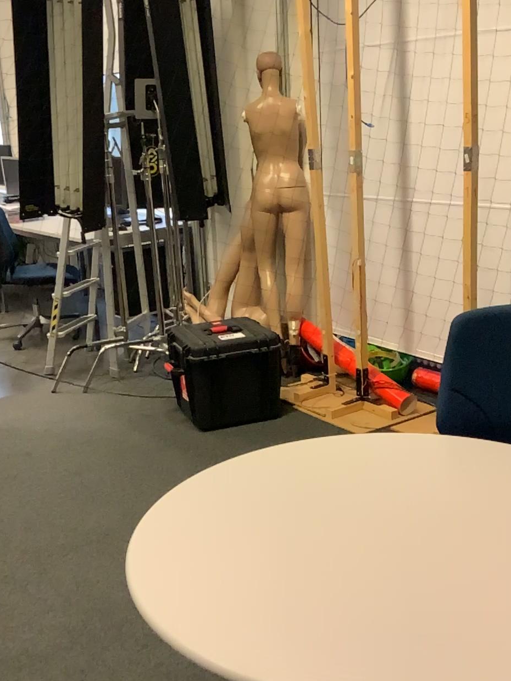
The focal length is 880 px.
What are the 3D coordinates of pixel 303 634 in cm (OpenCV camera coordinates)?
(7, 43, 131)

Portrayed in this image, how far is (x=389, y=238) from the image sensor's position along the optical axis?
172 inches

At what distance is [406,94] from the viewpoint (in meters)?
4.16

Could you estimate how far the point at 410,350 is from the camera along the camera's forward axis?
4.48 metres

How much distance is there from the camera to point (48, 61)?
451cm

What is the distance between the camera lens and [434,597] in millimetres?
1391

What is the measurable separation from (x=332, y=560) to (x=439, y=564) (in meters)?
0.18

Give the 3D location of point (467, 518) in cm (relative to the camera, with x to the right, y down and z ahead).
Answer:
(39, 33, 165)

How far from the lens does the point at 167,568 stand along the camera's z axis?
60.1 inches

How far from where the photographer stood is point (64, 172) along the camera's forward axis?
15.5 feet

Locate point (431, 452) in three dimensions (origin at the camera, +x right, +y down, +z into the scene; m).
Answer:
(0.39, 0.25, 1.96)

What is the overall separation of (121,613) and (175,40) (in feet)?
10.2

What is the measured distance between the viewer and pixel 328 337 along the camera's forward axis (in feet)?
15.1

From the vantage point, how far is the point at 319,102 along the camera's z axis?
404 cm
